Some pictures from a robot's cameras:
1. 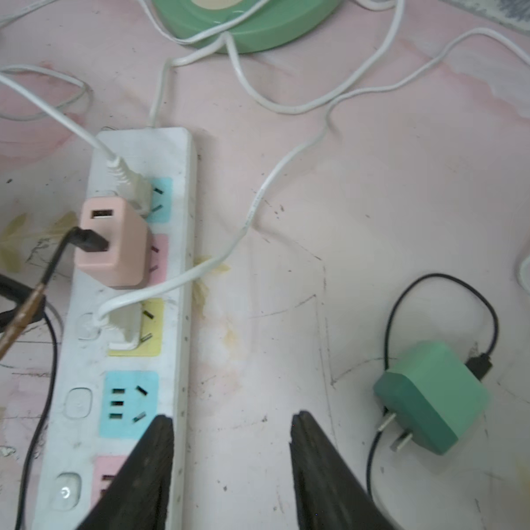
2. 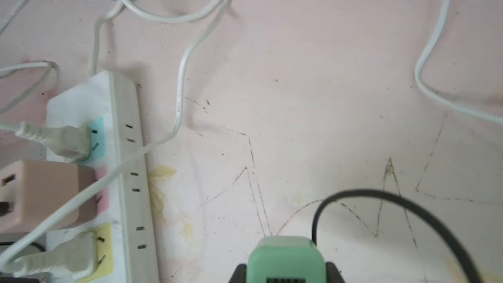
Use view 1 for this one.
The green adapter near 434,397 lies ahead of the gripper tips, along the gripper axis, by 0.05m.
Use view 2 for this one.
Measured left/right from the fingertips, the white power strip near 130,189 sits 0.12m left.
